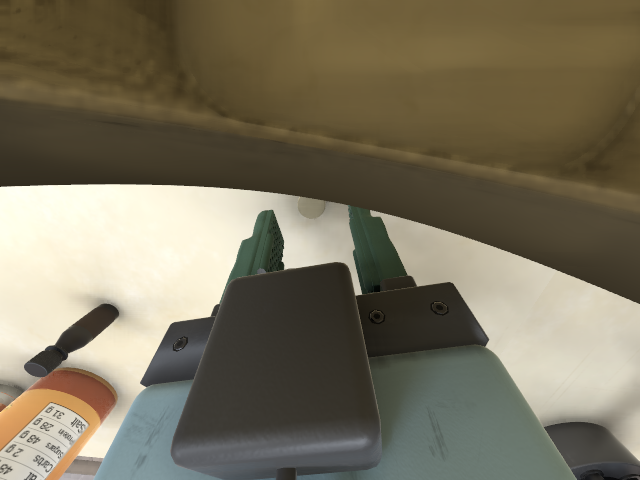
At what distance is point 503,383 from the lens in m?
0.049

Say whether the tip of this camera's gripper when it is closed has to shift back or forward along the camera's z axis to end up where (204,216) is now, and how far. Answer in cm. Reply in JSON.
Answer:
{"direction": "forward", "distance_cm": 5.0}

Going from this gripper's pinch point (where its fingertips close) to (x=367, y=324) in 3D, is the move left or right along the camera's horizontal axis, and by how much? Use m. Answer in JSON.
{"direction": "right", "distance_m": 0.018}

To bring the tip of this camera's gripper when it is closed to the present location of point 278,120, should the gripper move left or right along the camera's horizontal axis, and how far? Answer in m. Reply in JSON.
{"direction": "left", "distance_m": 0.027}

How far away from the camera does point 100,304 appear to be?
24.6 cm

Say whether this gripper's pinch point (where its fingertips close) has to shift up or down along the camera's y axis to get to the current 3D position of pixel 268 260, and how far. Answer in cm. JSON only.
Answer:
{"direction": "down", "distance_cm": 2.4}

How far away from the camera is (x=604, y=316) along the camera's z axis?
0.250 m

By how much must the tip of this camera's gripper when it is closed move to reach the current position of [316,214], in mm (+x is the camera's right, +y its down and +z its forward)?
(2, -4, 6)

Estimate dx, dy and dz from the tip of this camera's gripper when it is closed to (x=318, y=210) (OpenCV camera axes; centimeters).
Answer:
(0.3, -0.7, 0.4)

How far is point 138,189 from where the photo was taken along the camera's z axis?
199 mm

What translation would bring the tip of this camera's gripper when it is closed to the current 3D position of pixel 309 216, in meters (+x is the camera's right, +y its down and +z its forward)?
(-0.003, -0.003, 0.006)

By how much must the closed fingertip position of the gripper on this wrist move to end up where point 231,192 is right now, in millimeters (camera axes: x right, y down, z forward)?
(-72, -27, 41)

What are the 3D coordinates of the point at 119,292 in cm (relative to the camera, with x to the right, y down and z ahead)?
(-21.1, 5.5, 24.2)

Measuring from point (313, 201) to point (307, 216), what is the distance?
0.012 metres

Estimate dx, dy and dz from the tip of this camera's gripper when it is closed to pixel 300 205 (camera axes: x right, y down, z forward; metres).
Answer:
(-0.009, -0.010, 0.003)

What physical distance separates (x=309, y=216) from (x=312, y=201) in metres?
0.011

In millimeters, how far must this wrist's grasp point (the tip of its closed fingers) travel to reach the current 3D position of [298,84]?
97

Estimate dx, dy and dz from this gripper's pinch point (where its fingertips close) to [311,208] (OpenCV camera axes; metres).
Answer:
(-0.002, -0.008, 0.004)

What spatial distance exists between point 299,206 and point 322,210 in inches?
0.64

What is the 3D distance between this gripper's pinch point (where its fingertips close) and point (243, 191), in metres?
0.079
